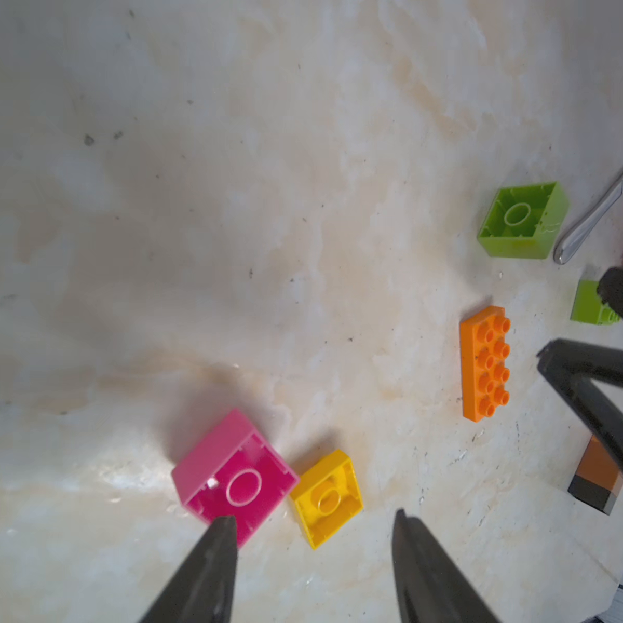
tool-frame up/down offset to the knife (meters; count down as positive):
-0.028
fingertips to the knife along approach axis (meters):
0.192
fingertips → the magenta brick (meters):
0.037
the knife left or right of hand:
right
